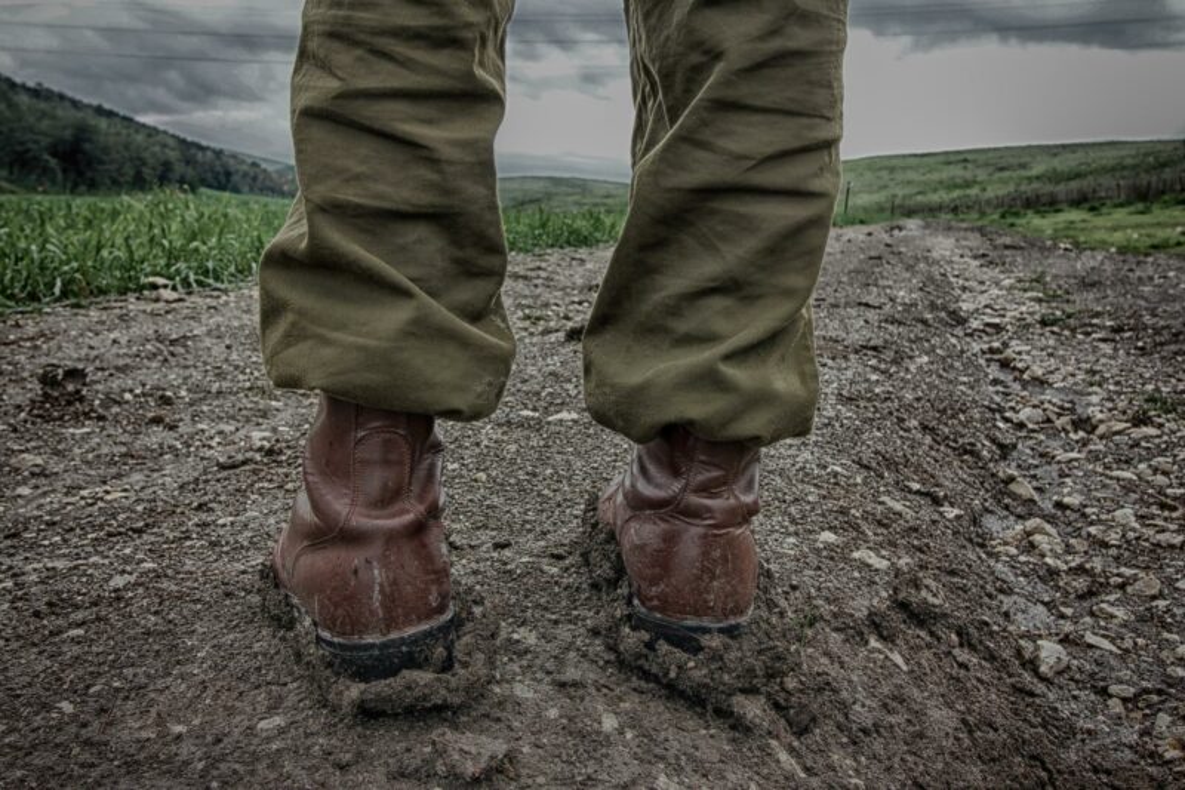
Determine the physical width of the muddy boot located at <371, 541>. Measure in cm. Roughly is fine.
10 cm
